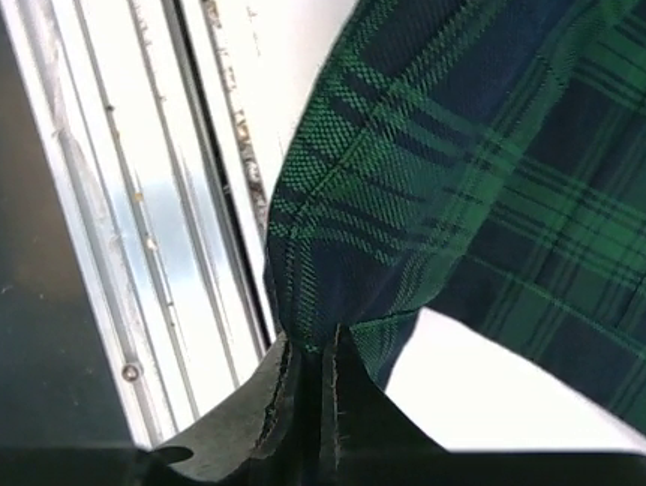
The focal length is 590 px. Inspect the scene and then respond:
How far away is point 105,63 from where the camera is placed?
1.088 feet

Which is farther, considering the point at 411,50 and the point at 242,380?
the point at 242,380

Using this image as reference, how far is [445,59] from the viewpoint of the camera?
15.7 cm

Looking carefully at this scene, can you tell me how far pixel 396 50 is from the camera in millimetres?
147

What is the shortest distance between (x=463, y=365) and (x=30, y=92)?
28.8 centimetres

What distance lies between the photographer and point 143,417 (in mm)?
354

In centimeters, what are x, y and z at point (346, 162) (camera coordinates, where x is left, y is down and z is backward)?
(-0.6, -1.9, -14.4)

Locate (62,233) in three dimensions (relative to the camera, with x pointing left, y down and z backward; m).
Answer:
(0.151, -0.005, -0.346)

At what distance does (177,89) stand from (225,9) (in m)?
0.050

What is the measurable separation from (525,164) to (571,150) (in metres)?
0.023

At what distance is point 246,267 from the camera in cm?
33.9

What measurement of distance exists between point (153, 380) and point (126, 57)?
7.24 inches

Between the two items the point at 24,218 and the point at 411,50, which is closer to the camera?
the point at 411,50

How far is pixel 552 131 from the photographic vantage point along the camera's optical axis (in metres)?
0.282

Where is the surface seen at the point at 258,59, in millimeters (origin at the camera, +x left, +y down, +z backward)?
(34, -98, -322)

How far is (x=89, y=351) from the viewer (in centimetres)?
35.3

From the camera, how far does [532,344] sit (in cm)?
31.2

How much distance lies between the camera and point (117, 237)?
34.2 cm

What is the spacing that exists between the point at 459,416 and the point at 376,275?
0.673 ft

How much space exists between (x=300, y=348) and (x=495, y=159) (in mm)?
175

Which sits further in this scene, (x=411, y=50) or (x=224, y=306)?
(x=224, y=306)
